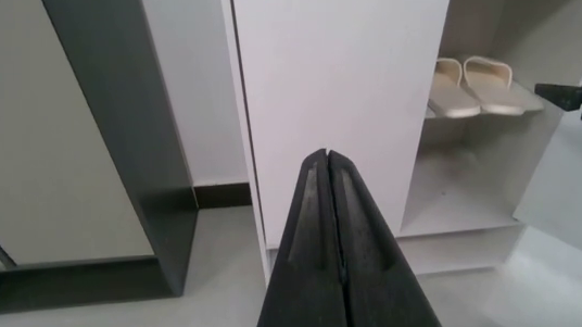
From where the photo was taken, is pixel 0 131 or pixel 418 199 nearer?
pixel 0 131

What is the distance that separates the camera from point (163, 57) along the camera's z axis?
85.6cm

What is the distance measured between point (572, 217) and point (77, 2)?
95.2cm

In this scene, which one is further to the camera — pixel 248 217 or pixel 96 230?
pixel 248 217

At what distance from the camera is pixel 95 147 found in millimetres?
603

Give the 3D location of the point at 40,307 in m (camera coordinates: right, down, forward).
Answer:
(-0.589, 0.341, 0.832)

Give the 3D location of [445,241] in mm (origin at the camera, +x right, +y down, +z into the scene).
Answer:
(388, 196, 874)

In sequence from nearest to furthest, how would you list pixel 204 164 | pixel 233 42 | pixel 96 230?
pixel 233 42 → pixel 96 230 → pixel 204 164

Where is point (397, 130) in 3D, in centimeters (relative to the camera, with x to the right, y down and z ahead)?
(18.5, -5.5, 61.3)

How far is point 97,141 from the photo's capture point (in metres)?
0.598

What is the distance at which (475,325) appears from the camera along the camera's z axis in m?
0.773

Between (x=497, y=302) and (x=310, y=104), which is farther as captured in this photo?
(x=497, y=302)

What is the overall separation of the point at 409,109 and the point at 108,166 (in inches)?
20.71

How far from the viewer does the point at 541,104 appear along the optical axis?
0.678m

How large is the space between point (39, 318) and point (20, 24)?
683 millimetres

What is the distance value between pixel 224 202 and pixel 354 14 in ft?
2.446

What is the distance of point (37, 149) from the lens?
1.966ft

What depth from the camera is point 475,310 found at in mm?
799

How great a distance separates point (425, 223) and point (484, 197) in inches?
6.89

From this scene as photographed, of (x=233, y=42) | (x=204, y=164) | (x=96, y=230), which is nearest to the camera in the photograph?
(x=233, y=42)

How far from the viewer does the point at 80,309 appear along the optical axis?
0.842m

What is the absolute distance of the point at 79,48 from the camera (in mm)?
542

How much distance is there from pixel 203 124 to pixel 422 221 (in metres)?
0.605
